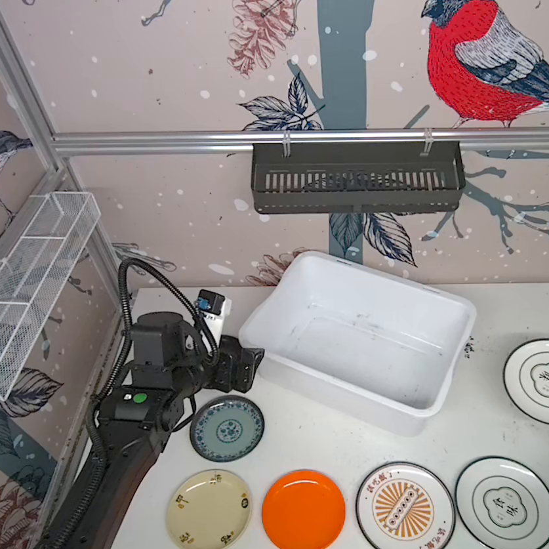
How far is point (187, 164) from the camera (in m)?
1.02
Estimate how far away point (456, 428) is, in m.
0.97
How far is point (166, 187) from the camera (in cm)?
105.2
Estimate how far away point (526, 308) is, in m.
1.20
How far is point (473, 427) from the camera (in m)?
0.98
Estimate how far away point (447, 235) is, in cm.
116.4
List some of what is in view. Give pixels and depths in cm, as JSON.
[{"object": "white plate orange sunburst", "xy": [404, 510], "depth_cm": 86.8}, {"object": "green blue floral plate", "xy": [226, 428], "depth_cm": 98.5}, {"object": "cream yellow plate", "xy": [210, 508], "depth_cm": 87.6}, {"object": "black hanging wire basket", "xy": [336, 178], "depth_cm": 107.1}, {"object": "white plastic bin", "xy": [376, 344], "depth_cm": 112.8}, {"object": "white wire mesh shelf", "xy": [29, 262], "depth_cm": 85.4}]
